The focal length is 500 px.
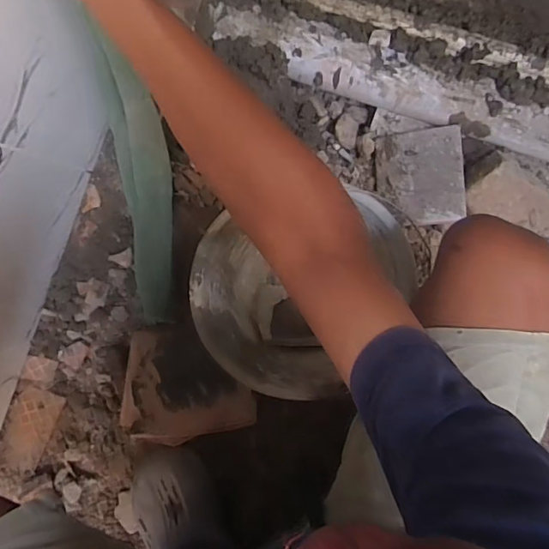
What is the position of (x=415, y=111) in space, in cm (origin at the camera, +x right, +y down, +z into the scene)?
(19.9, -23.0, 70.1)

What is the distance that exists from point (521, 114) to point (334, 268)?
488mm

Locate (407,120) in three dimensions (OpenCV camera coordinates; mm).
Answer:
(193, -223, 722)

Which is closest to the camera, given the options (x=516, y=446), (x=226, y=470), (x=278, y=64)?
(x=516, y=446)

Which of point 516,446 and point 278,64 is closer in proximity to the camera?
point 516,446

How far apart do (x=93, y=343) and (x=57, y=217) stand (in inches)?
7.49

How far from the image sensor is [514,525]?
8.74 inches

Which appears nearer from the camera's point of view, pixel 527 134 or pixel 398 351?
pixel 398 351

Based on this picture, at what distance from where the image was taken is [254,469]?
76.0cm

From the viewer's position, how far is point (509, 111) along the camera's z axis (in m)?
0.671

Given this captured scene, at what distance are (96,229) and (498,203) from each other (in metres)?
0.560

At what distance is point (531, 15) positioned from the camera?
2.051 feet

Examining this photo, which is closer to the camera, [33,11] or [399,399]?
[399,399]

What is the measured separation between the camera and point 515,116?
2.211 ft

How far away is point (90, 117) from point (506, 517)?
598 mm

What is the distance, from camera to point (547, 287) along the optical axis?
42.6cm

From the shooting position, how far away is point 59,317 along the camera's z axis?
710 millimetres

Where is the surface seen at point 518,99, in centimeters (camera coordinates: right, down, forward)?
(32.6, -23.4, 66.5)

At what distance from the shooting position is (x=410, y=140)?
2.363 ft

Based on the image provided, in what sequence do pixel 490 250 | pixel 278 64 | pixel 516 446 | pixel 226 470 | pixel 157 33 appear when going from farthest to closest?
pixel 226 470
pixel 278 64
pixel 490 250
pixel 157 33
pixel 516 446

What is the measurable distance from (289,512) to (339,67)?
64.6 cm

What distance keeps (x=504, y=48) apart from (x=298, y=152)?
0.458 meters

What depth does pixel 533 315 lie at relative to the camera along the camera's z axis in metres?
0.422
